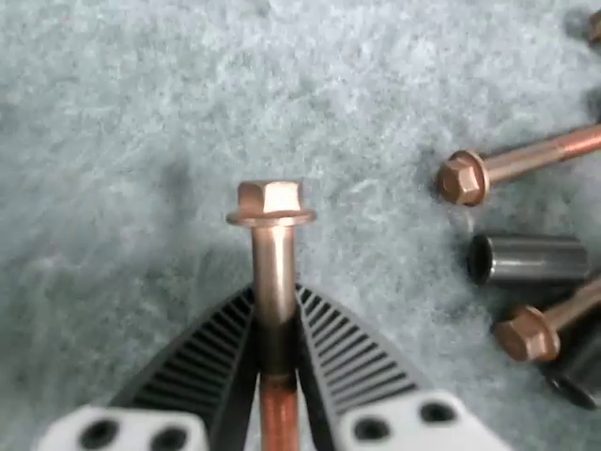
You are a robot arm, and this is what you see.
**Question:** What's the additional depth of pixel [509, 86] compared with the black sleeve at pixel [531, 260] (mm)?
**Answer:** about 32mm

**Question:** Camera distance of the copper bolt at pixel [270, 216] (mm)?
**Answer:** about 104mm

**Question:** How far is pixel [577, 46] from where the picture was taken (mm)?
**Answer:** about 186mm

